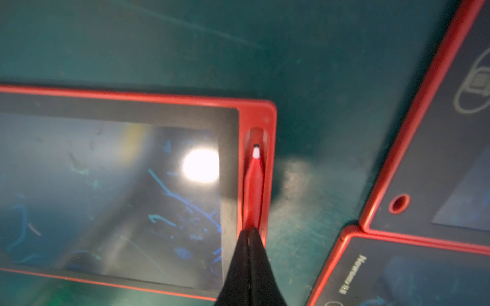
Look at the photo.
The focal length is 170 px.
> do i go right to grab the writing tablet at (x=429, y=200)?
yes
> Straight-line distance, gripper fingertips to the red stylus?
4.0cm
> In the tool frame, what's the up-or-down component of the offset to the writing tablet at (x=429, y=200) from the tool axis?
2.8cm up
